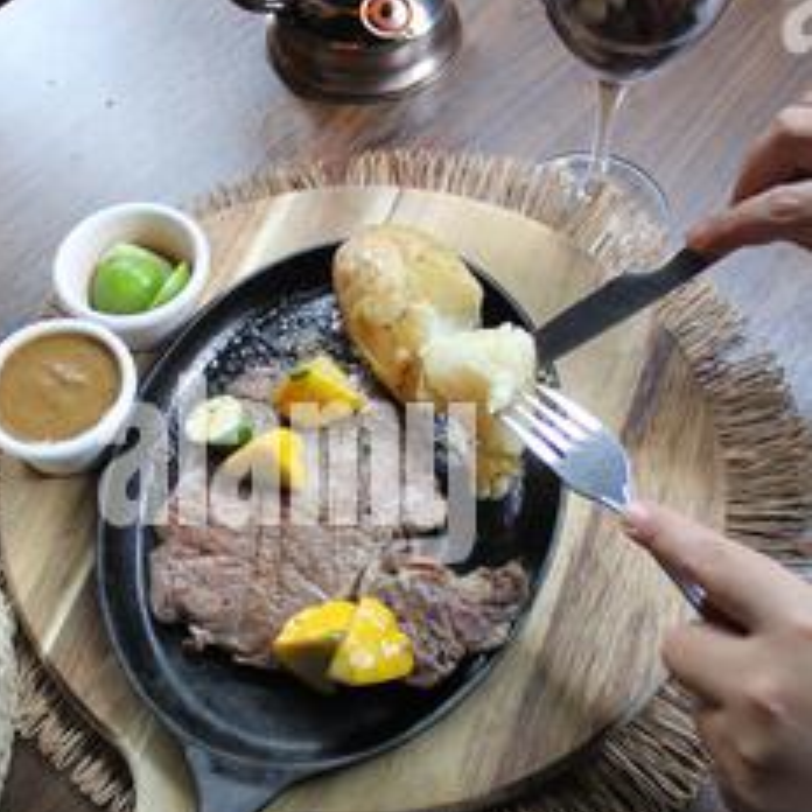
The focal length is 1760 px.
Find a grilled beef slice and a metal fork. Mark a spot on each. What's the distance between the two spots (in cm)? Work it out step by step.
Grilled beef slice: pixel (323, 551), depth ≈ 68.2 cm
Metal fork: pixel (582, 460), depth ≈ 66.9 cm
Offset across the image ≈ 10.4 cm
Depth offset = 68.2 − 66.9 = 1.3 cm
Total distance = √(offset across the image² + depth offset²) = √(10.4² + 1.3²) = 10.5 cm
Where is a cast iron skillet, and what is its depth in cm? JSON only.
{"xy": [246, 701], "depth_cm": 65.8}
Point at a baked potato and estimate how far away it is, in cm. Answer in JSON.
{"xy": [435, 337], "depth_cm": 70.4}
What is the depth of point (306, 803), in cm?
63.4
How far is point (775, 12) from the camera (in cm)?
83.3
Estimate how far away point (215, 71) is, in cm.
84.8
